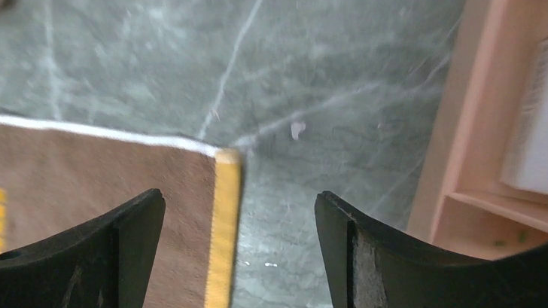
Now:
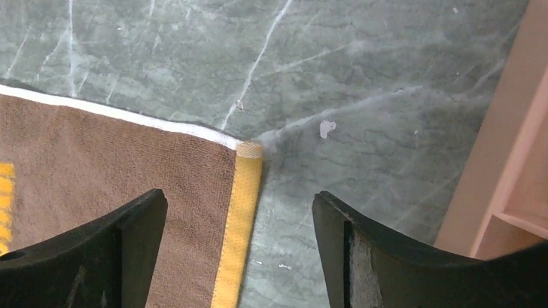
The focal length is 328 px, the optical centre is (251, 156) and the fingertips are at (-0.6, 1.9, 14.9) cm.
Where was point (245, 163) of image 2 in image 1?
[224, 168]
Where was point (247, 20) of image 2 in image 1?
[215, 34]
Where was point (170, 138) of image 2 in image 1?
[152, 151]
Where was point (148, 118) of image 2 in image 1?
[130, 134]
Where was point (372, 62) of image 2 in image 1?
[333, 65]
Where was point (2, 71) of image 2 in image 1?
out of view
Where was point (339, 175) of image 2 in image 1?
[313, 172]
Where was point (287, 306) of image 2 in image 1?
[277, 303]
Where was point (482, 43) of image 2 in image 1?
[428, 39]
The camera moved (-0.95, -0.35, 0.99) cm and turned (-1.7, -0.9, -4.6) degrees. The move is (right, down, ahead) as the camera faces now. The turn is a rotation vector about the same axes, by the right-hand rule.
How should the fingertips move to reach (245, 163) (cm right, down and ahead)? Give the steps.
In image 1: (224, 168)
Lens distortion: small
Corrected for the turn = (224, 168) rotated by (1.7, 0.9, 4.6) degrees = (229, 156)
Parallax in x = 229 - 245 = -16 px
Pixels from centre = 229 - 251 = -22 px
Depth = (focal length · move right - pixels from centre · move ahead) / parallax = (328 · (-0.95) - (-22) · 0.99) / (-16) = (-311.6 - (-21.78)) / (-16) = -289.82 / (-16) = 18.1 cm
Right of the camera = (x - centre x) · depth / focal length = (245 - 251) · 18.1 / 328 = -0.3 cm
Down from the camera = (y - centre y) · depth / focal length = (163 - 156) · 18.1 / 328 = 0.4 cm
From the fingertips = (right, down, depth) - fingertips = (-0.3, 0.4, 18.1) - (-0.6, 1.9, 14.9) = (0.3, -1.5, 3.2) cm
Between the fingers? no
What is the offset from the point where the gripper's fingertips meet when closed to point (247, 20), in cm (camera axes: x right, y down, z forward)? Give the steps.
In image 1: (215, 34)
Lens distortion: small
Corrected for the turn = (215, 34) rotated by (1.7, 0.9, 4.6) degrees = (230, 21)
Parallax in x = 230 - 247 = -17 px
Pixels from centre = 230 - 251 = -21 px
Depth = (focal length · move right - pixels from centre · move ahead) / parallax = (328 · (-0.95) - (-21) · 0.99) / (-17) = (-311.6 - (-20.79)) / (-17) = -290.81 / (-17) = 17.1 cm
Right of the camera = (x - centre x) · depth / focal length = (247 - 251) · 17.1 / 328 = -0.2 cm
Down from the camera = (y - centre y) · depth / focal length = (20 - 156) · 17.1 / 328 = -7.1 cm
From the fingertips = (right, down, depth) - fingertips = (-0.2, -7.1, 17.1) - (-0.6, 1.9, 14.9) = (0.4, -9.0, 2.2) cm
Between the fingers? no
